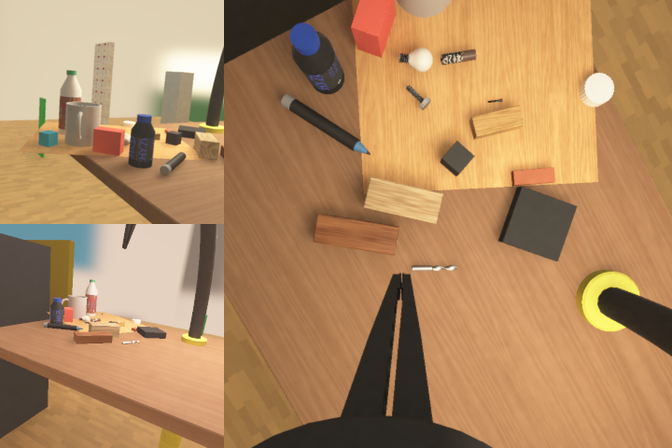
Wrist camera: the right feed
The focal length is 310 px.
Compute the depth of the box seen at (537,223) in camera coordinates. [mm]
463
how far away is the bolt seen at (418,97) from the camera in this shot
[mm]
449
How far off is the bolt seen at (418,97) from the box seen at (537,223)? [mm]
251
